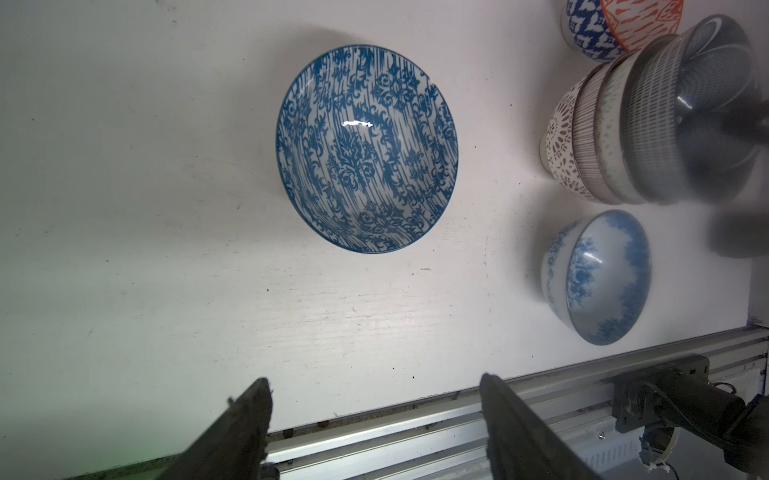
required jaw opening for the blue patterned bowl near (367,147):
4.6 inches.
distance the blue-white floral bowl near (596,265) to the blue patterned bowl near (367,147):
10.9 inches.
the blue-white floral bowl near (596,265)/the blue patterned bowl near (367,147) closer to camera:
The blue patterned bowl.
